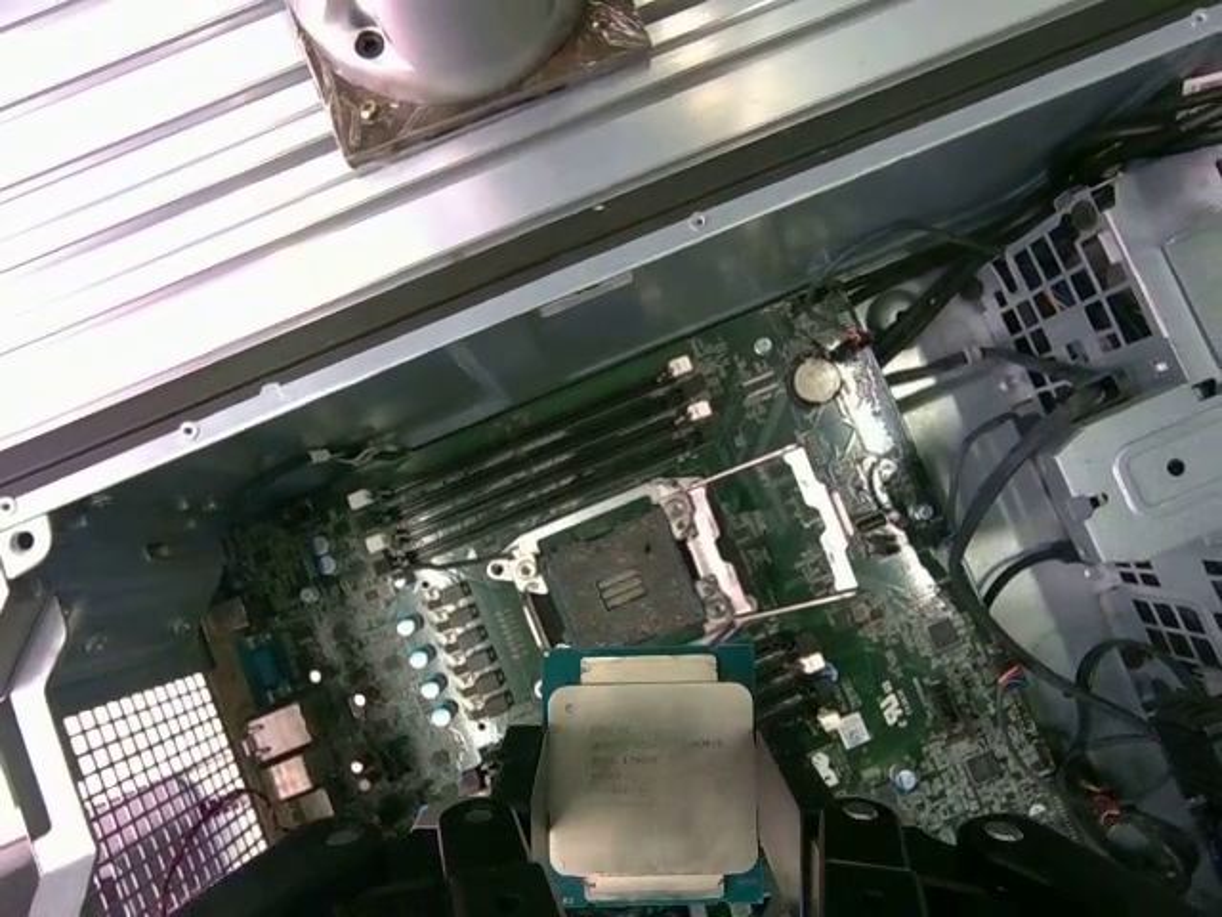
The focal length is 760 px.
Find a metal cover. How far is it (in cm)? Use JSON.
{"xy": [652, 763], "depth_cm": 15.4}
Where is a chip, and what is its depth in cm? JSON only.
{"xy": [621, 587], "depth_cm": 32.7}
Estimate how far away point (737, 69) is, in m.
0.371
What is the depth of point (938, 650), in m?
0.326
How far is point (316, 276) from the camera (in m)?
0.369
